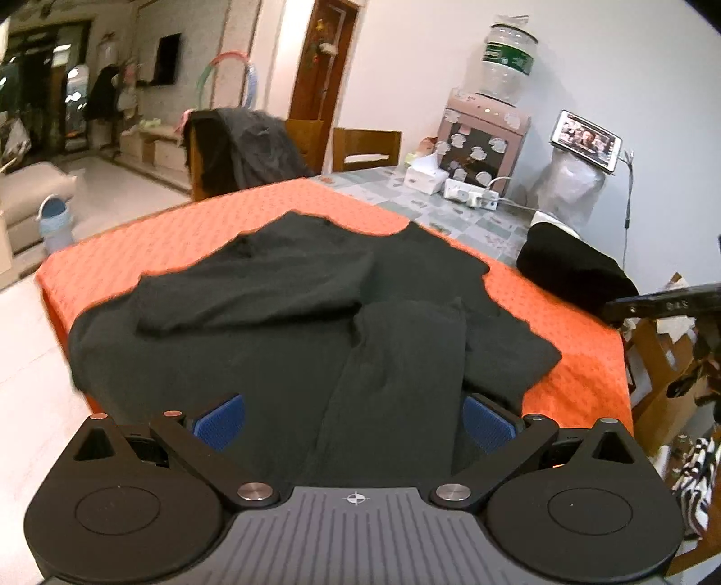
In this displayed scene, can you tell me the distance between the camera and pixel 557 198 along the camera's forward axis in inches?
30.06

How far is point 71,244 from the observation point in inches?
62.42

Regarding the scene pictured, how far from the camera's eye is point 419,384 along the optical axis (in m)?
0.295

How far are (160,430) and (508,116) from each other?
3.679 ft

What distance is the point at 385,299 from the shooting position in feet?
1.340

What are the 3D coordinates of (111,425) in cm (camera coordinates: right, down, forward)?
(-7.1, 3.3, 7.6)

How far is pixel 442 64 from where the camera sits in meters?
1.019

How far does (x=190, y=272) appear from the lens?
359mm

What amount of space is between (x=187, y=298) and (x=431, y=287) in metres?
0.310

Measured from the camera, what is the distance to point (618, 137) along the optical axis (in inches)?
25.53

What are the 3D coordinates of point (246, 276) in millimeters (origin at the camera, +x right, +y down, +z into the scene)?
(-127, -44, 376)

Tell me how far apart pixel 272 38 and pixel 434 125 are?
2084 mm

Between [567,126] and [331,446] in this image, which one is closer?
[331,446]

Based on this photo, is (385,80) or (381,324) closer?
(381,324)

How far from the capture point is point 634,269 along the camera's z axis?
0.980 meters

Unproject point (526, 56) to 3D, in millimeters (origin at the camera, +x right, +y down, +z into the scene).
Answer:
(550, -834, 746)

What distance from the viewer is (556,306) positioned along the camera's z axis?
53.5 centimetres

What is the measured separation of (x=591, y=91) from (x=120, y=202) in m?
3.291

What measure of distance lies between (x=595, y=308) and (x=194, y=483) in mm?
665

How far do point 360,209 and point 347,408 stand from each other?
50.4cm

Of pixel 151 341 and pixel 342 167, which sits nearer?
pixel 151 341

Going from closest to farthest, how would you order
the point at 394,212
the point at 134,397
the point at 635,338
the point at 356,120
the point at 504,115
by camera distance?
the point at 134,397, the point at 394,212, the point at 504,115, the point at 635,338, the point at 356,120

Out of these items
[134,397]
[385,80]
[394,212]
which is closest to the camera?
[134,397]
